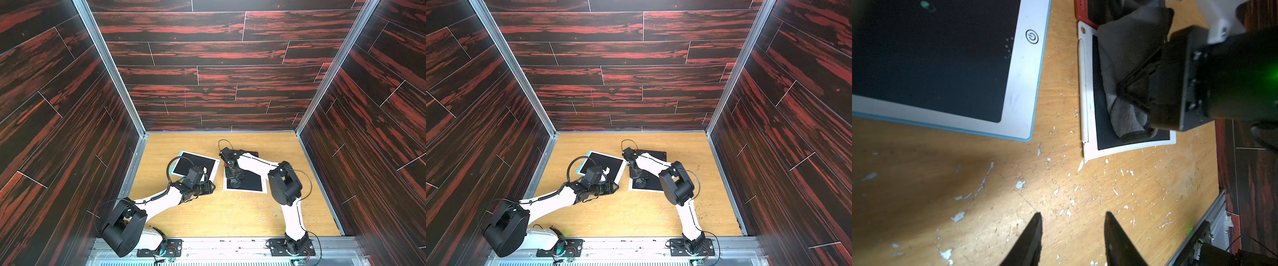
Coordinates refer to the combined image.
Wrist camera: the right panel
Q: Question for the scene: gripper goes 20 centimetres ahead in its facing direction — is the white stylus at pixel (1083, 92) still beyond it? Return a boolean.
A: False
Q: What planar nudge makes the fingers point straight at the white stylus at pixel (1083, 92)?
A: 1.7 centimetres right and 4.8 centimetres up
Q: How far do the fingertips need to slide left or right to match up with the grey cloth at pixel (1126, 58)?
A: 6.7 centimetres right
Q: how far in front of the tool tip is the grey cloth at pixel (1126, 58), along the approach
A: 13.1 centimetres
